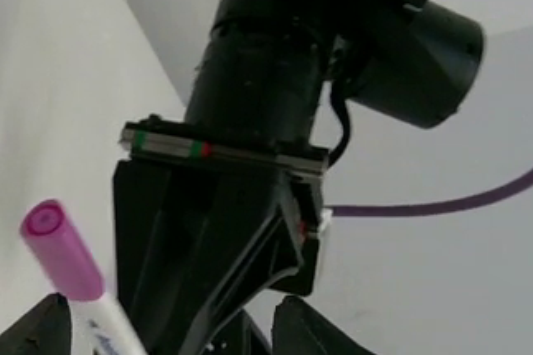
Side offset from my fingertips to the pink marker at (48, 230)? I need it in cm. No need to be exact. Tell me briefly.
Maybe 3 cm left.
